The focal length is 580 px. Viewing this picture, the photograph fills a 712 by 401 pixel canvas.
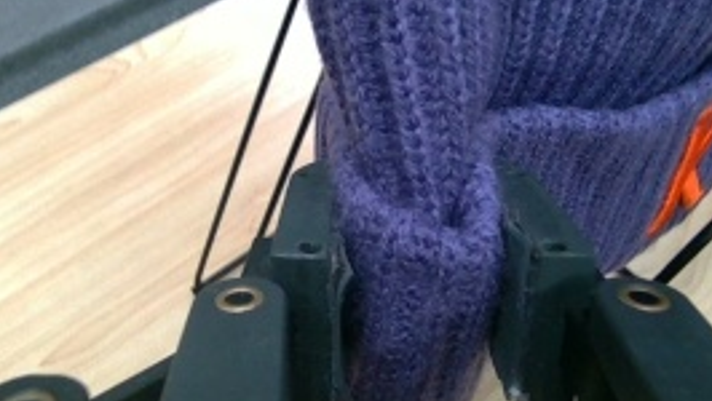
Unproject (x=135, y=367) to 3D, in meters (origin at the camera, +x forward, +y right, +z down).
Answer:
(0.293, -0.111, 0.084)

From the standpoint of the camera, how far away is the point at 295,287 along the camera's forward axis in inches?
2.89

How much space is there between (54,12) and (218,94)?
46.29 inches

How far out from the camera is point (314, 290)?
74 millimetres

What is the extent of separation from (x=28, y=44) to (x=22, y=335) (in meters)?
1.194

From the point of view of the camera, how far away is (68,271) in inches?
12.66

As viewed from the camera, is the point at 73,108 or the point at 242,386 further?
the point at 73,108

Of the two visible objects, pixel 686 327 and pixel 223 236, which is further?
pixel 223 236

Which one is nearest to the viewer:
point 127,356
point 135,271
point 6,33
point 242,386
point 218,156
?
point 242,386

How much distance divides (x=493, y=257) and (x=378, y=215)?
1.6 centimetres

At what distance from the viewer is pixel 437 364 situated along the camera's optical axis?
0.278 feet

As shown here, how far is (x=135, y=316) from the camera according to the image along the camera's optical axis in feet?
1.009

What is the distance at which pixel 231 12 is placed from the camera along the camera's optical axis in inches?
17.30

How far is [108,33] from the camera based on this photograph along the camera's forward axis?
4.232ft

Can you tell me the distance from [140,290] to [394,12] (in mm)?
283

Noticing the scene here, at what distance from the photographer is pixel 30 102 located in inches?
15.29

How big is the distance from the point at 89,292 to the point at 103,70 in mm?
173

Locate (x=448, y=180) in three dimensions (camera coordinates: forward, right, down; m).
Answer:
(0.080, 0.013, -0.003)

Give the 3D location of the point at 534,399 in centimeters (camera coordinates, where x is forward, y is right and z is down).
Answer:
(7.8, 2.4, 2.6)

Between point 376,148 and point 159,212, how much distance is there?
291 millimetres

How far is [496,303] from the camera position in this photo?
0.267ft

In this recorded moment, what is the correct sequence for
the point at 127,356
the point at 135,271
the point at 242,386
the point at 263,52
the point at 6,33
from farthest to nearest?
the point at 6,33, the point at 263,52, the point at 135,271, the point at 127,356, the point at 242,386

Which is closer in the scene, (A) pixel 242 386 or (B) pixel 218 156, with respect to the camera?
(A) pixel 242 386
